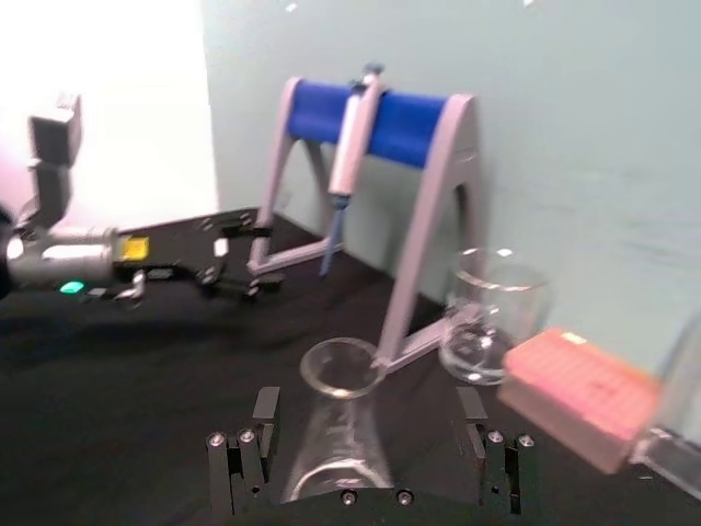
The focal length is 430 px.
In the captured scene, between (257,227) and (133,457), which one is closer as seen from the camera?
(133,457)

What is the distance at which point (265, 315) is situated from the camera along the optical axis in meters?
0.55

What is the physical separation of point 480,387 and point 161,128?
36.65 inches

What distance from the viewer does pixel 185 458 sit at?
1.143 feet

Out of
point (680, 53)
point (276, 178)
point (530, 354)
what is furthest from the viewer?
point (276, 178)

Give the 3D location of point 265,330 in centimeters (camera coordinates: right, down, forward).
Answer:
(-9.8, 8.0, 51.6)

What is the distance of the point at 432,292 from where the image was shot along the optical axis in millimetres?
601

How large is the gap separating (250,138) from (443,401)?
71.2 centimetres

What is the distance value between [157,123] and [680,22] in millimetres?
990

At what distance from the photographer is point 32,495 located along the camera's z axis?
31.4cm

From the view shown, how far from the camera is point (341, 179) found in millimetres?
467

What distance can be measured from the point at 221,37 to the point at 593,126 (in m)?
0.80

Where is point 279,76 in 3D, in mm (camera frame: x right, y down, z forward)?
(-122, -336, 771)

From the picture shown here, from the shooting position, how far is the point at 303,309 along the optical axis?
0.56 meters

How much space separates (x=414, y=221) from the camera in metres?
0.42

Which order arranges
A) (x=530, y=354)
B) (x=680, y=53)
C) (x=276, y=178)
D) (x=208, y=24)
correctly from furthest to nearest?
1. (x=208, y=24)
2. (x=276, y=178)
3. (x=530, y=354)
4. (x=680, y=53)

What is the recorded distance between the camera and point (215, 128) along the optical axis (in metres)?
1.06

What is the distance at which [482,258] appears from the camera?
471 mm

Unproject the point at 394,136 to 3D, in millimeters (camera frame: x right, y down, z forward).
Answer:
(49, -131, 444)

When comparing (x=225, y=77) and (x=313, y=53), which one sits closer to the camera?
(x=313, y=53)

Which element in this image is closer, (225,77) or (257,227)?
(257,227)

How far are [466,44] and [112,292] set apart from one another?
0.44 m

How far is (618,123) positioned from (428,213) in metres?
0.18
